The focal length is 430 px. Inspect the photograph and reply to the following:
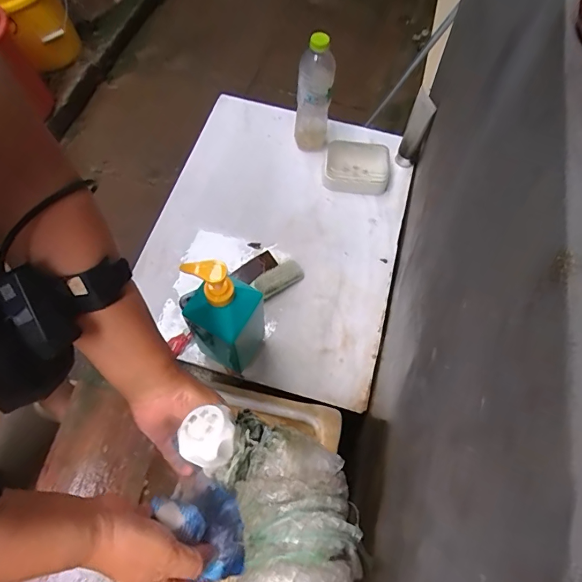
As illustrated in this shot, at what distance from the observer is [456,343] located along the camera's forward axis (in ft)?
0.937

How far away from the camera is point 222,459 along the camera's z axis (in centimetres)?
31.3

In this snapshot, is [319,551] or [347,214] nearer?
[319,551]

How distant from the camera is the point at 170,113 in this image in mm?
1433

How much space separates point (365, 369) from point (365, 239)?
0.252 m

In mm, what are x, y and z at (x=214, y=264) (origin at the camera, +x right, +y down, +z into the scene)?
(-83, -29, 463)

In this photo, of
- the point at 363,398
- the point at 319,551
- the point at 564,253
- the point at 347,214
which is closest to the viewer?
the point at 564,253

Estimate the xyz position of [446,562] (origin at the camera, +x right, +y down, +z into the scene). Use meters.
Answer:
(0.075, 0.132, 0.207)

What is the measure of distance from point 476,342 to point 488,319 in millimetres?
18

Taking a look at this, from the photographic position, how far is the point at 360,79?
5.033 feet

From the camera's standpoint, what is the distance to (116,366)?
0.393m

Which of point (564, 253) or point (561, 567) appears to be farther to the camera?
point (564, 253)

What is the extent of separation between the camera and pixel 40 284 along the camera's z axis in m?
0.330

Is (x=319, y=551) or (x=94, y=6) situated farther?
(x=94, y=6)

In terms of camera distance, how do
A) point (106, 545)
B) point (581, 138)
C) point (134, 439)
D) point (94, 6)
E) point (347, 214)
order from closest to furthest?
point (581, 138), point (106, 545), point (134, 439), point (347, 214), point (94, 6)

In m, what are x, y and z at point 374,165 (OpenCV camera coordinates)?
(0.165, -0.249, 0.847)

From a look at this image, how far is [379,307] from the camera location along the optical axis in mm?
756

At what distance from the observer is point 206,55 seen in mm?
1889

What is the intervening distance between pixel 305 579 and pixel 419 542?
74mm

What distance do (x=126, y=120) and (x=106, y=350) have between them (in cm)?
130.0

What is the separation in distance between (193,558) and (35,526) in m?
0.132

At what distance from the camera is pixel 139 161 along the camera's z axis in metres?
1.398

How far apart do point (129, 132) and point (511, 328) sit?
1.502m
